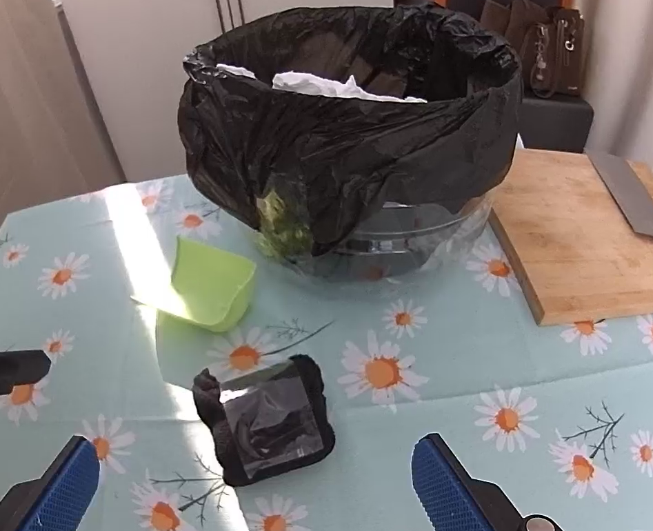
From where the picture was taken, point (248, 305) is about 0.348 m away.
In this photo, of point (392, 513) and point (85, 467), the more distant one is point (392, 513).
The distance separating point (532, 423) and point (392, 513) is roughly 0.127 m.
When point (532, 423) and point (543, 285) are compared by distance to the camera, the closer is point (532, 423).
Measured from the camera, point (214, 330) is 0.309 m away.
